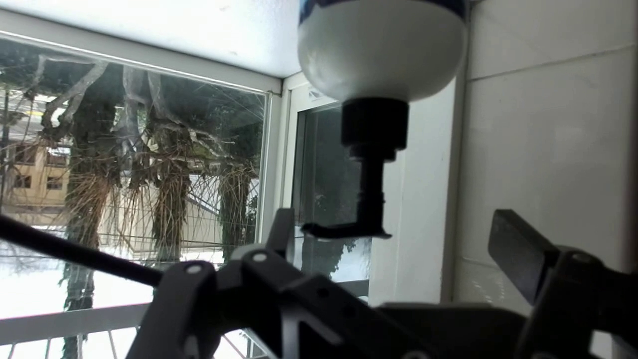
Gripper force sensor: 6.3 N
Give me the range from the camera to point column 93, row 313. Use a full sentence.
Point column 93, row 313 lies at roughly 37.0 centimetres from the camera.

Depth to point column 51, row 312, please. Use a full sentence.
From where the picture was taken, point column 51, row 312 is about 35.8 centimetres away.

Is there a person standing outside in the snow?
No, nobody can be seen outside.

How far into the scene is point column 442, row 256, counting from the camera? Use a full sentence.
Along the camera's viewing axis, point column 442, row 256 is 30.2 centimetres out.

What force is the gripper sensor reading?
6.3 N

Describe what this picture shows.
A white bottle with a black pump hangs upside down above a black gripper, beside a window looking out on snow, trees and buildings.

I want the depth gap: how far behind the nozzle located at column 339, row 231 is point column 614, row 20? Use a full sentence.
The front-to-back separation from the nozzle located at column 339, row 231 back to point column 614, row 20 is 10.0 centimetres.

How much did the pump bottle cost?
The photo can't show that.

